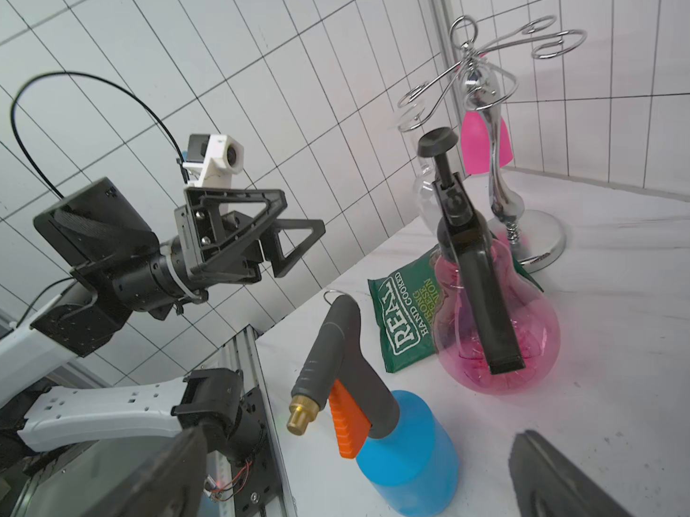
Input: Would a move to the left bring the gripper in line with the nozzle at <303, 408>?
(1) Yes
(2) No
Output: (1)
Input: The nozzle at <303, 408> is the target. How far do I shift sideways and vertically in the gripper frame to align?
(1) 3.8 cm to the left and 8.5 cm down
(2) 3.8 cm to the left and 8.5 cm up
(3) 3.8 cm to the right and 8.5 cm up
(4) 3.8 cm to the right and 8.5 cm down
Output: (1)
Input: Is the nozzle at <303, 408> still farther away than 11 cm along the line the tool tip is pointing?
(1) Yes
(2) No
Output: (2)
